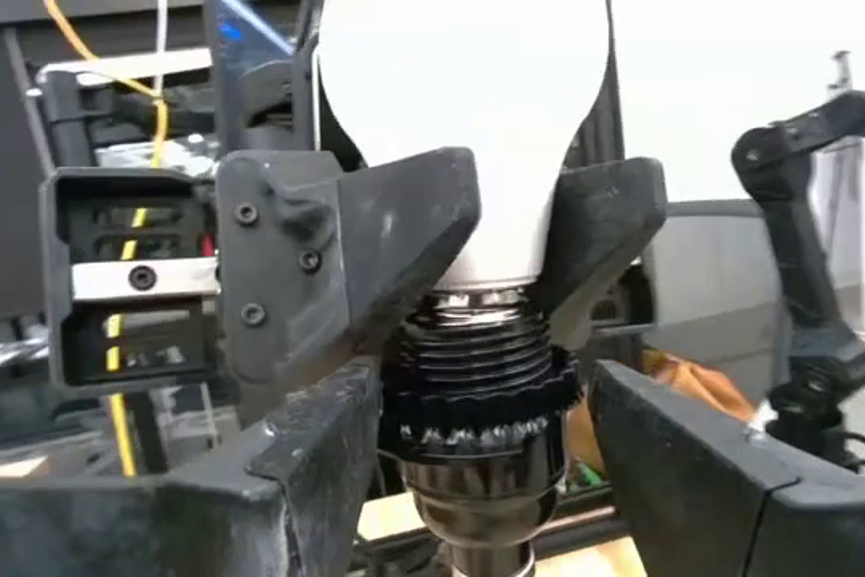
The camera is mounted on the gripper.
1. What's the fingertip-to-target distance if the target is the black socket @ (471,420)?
around 8 mm
